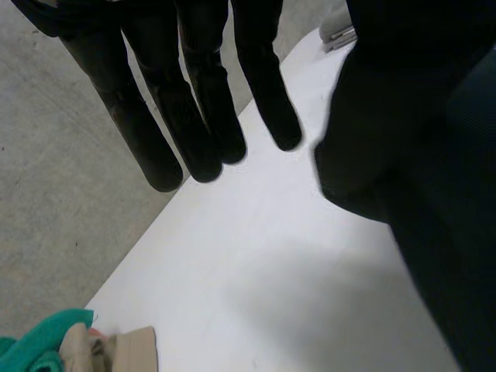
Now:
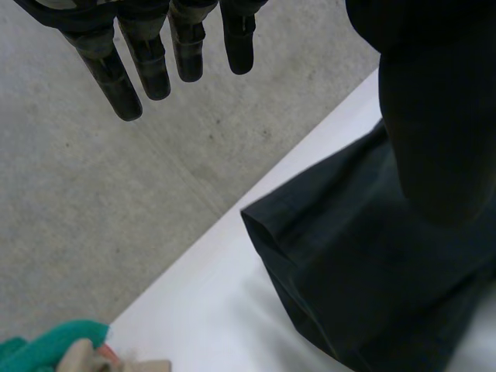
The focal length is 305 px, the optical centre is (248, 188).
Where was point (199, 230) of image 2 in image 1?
[153, 213]
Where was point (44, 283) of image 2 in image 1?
[6, 287]
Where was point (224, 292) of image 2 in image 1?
[188, 265]
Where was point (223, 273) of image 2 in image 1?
[184, 249]
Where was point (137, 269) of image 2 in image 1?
[99, 258]
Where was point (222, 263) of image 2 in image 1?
[182, 240]
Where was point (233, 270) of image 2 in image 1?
[193, 246]
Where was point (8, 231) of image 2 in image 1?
out of view
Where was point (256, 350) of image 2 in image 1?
[222, 303]
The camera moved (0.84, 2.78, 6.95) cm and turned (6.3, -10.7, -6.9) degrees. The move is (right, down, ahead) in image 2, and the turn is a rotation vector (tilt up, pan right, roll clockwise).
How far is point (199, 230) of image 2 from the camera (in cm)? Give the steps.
Match in image 1: (153, 213)
Lens distortion: small
Corrected for the turn = (153, 213) rotated by (-6.3, 10.7, 6.9) degrees = (208, 238)
Shift in x = 208 - 199 = 9 px, too small to triangulate
Depth by eye: about 67.9 cm
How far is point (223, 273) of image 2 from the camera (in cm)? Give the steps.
Match in image 1: (184, 249)
Lens distortion: small
Corrected for the turn = (184, 249) rotated by (-6.3, 10.7, 6.9) degrees = (232, 278)
Shift in x = 232 - 223 = 9 px, too small to triangulate
Depth by eye: about 42.9 cm
